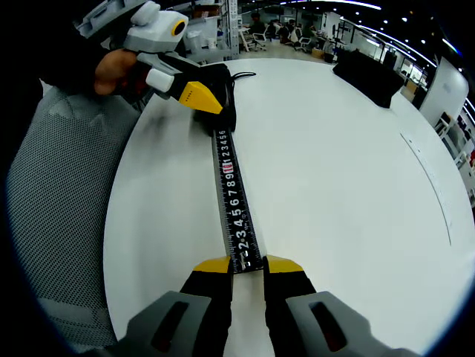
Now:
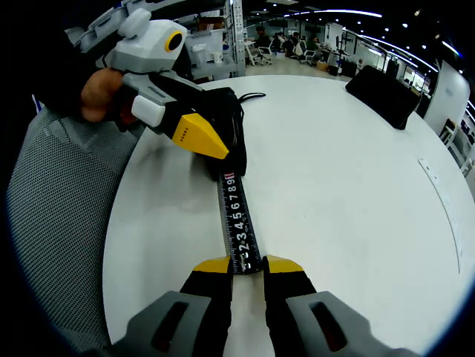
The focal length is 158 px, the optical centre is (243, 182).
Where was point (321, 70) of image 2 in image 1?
[316, 57]
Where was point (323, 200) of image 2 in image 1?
[304, 153]
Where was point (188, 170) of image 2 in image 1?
[187, 133]
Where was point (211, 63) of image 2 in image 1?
[205, 49]
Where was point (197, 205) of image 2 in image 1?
[195, 158]
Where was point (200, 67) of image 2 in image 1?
[195, 52]
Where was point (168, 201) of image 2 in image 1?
[170, 157]
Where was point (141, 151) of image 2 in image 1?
[143, 123]
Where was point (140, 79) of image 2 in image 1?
[152, 57]
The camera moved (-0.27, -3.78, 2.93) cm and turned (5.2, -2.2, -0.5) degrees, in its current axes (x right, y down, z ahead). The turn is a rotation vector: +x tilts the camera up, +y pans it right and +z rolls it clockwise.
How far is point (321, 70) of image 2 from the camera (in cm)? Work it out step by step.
Match in image 1: (316, 57)
Lens distortion: too large to triangulate
Estimated depth ≈ 304.7 cm
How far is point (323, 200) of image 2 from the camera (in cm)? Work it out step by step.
Match in image 1: (304, 153)
Lens distortion: too large to triangulate
Estimated depth ≈ 15.4 cm
